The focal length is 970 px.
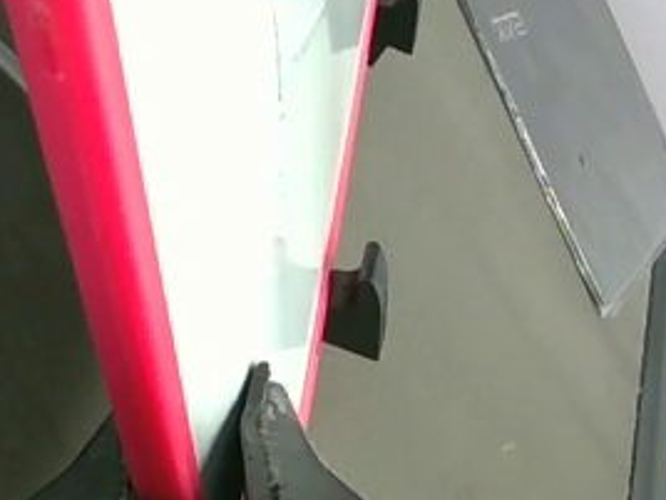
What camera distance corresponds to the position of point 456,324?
0.37m

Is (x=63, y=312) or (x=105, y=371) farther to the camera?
(x=63, y=312)

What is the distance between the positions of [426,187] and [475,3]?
16.0 centimetres

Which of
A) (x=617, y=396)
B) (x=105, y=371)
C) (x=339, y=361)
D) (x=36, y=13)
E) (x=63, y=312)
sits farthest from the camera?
(x=617, y=396)

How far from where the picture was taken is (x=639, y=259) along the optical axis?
0.58 meters

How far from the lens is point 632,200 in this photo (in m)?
0.61

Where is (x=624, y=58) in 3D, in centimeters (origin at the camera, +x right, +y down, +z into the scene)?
(19.8, -13.1, 70.7)

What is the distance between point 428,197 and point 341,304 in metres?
0.15

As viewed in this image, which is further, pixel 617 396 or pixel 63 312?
pixel 617 396

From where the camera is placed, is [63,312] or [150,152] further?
[63,312]

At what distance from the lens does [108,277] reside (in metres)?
0.08

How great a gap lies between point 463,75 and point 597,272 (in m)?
0.13

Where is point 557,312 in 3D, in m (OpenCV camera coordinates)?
(0.102, 0.029, 0.464)

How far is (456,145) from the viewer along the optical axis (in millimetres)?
432

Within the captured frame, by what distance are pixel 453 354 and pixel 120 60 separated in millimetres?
298

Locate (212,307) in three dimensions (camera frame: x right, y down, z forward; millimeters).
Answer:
(-14, 6, 109)

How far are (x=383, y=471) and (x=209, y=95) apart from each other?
0.21 metres

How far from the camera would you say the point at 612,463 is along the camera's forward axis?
0.46 m

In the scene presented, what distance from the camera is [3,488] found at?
0.576 feet

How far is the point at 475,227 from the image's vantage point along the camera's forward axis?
418mm

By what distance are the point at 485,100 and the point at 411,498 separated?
9.50 inches

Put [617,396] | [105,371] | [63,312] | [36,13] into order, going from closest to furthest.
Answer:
1. [36,13]
2. [105,371]
3. [63,312]
4. [617,396]

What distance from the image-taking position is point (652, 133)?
2.272 ft
